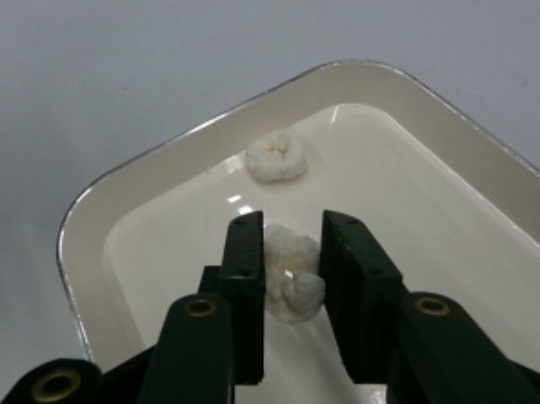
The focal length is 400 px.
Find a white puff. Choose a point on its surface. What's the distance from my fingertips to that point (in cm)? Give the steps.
Where the fingertips would meet: at (290, 241), depth ≈ 11.2 cm
White puff: at (275, 155), depth ≈ 15.4 cm
Forward = object depth - fingertip depth = 15.4 - 11.2 = 4.2 cm
Right of the fingertips ≈ -0.3 cm
Down from the fingertips ≈ -3.1 cm
Total distance = √(forward² + right² + down²) = √(4.2² + (-0.3)² + (-3.1)²) = 5.2 cm
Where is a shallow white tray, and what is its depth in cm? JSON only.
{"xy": [493, 241], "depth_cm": 13.4}
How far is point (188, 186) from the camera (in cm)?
16.4
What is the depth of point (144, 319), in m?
0.14
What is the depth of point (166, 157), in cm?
15.7
